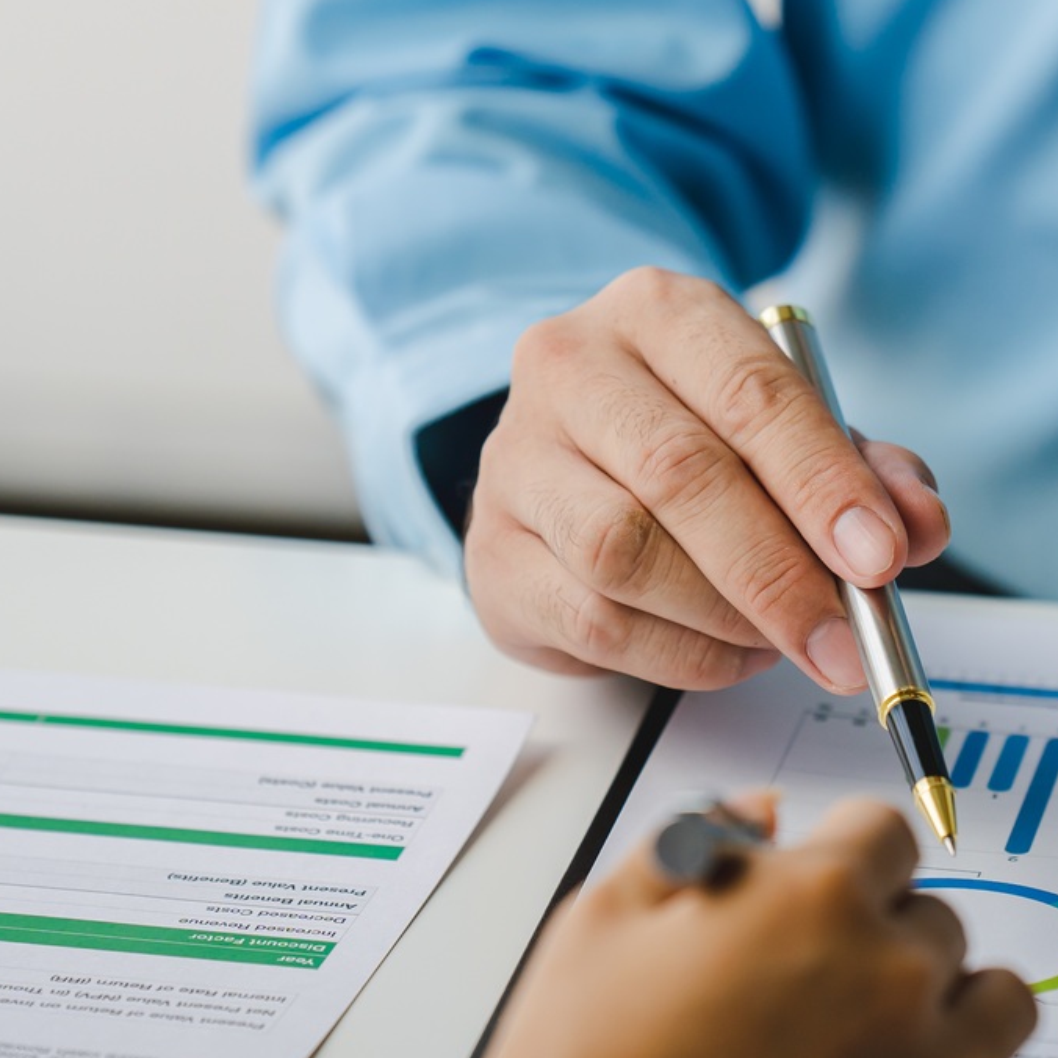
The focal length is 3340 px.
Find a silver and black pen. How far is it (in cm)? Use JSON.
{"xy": [878, 622], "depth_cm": 70.4}
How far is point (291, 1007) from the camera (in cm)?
64.4
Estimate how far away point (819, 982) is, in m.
0.551
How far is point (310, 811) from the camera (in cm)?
71.1
